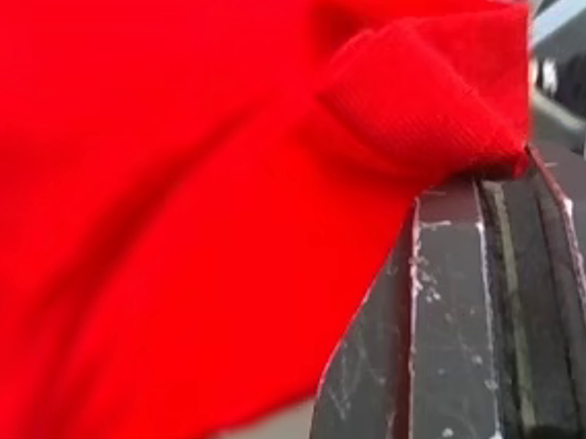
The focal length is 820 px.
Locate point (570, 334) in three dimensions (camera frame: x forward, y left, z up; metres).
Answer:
(0.061, -0.021, -0.009)

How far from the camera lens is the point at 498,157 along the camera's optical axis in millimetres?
84

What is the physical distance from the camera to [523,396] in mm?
59

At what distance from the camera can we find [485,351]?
5.9 cm

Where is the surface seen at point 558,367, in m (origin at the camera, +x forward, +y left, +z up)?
(0.060, -0.020, -0.011)

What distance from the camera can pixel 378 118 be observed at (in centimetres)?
9.0

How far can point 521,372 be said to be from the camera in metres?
0.060

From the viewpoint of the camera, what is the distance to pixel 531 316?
0.063m

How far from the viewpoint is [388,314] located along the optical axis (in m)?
0.067

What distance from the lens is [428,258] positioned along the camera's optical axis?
67 mm

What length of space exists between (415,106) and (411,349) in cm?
3.4

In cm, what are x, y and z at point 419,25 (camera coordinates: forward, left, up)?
(10.0, -1.6, 2.4)

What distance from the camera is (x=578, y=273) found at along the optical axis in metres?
0.064
